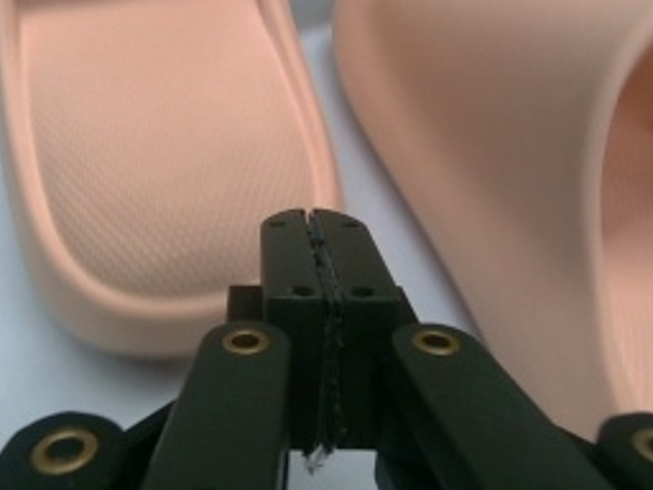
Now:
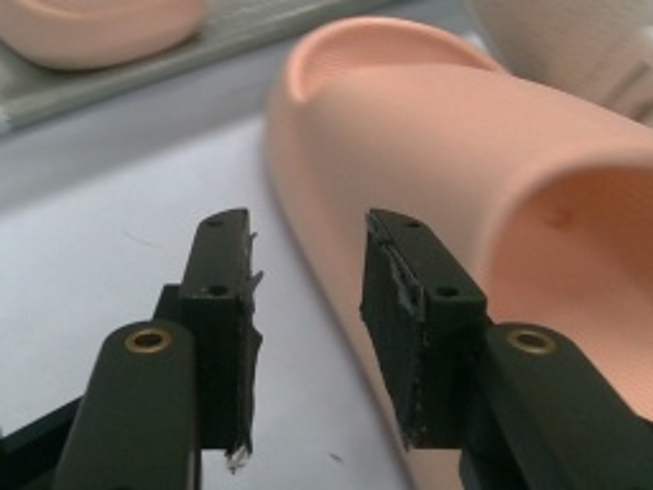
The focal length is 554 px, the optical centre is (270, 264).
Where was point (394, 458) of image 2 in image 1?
hidden
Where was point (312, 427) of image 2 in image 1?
hidden
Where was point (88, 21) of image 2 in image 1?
out of view
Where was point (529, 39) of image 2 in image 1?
out of view
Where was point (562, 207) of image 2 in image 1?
out of view
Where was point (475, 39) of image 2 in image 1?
out of view
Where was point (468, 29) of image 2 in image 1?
out of view
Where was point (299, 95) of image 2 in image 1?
out of view
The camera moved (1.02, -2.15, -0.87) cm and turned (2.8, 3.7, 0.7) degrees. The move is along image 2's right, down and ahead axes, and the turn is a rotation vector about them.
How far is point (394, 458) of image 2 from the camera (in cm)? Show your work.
Match in image 1: hidden, so can't triangulate
Depth by eye ≈ 15.7 cm
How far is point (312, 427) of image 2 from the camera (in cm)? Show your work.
Match in image 1: hidden, so can't triangulate
Depth by eye ≈ 16.0 cm
